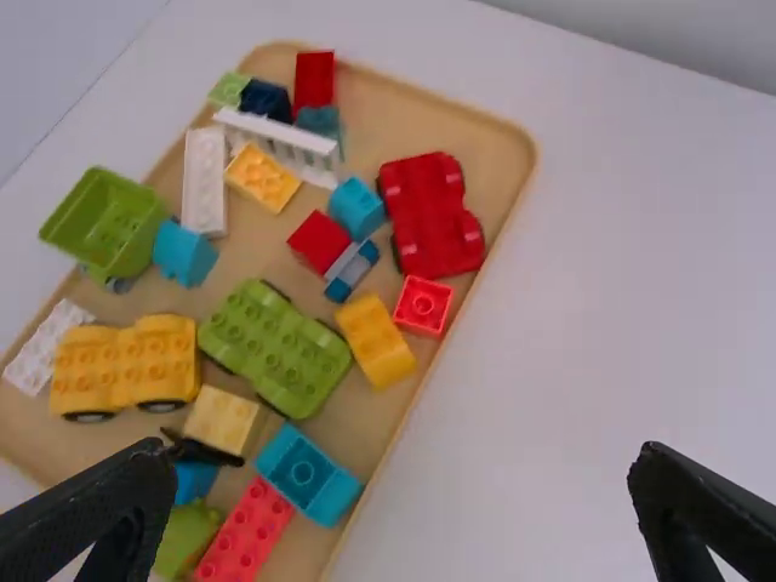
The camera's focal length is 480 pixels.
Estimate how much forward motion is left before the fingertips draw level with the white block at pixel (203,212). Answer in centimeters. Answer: 27.1 cm
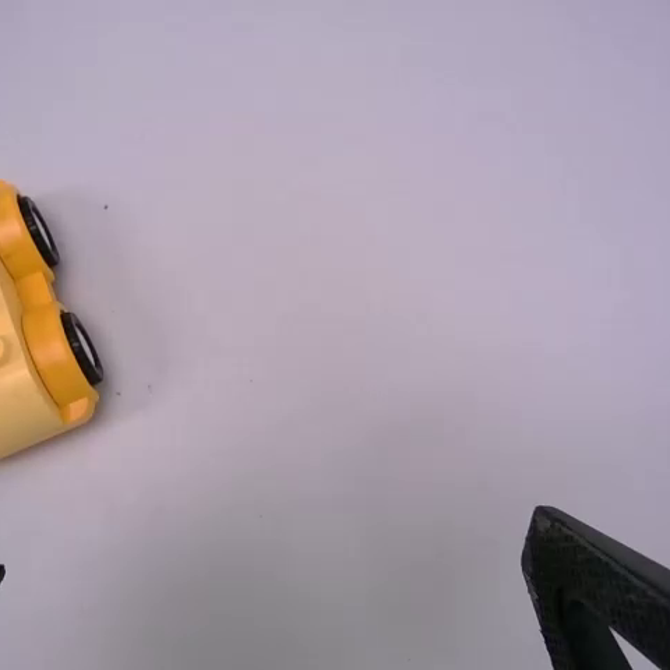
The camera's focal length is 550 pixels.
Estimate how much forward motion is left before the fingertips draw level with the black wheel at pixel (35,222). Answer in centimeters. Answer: 11.6 cm
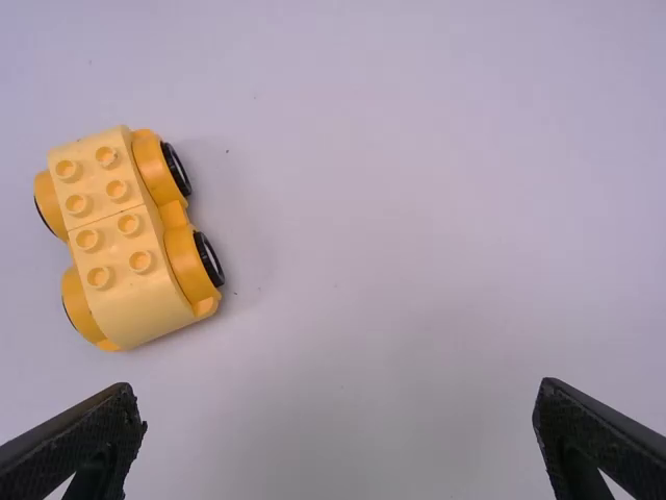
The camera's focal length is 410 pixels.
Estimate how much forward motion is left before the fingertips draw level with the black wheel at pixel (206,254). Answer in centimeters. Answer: 8.1 cm
